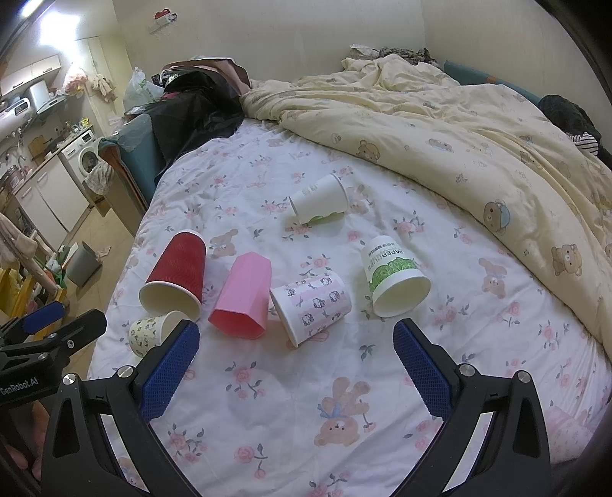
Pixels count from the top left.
**How far away from the viewer does the rumpled cream bear-print duvet at (459, 145) sit? Use m.**
Roughly 0.357 m from the viewpoint.

**what depth is pixel (253, 90) at
Use m.**
It's 0.820 m away.

**Find a white cup and give the pixel.**
(319, 199)

**How far is pixel (189, 141) from pixel (391, 191)? Use m.**
My estimate is 0.735 m.

**Point to the green-grass paper cup, then give the depth in m.**
(394, 275), 0.228 m

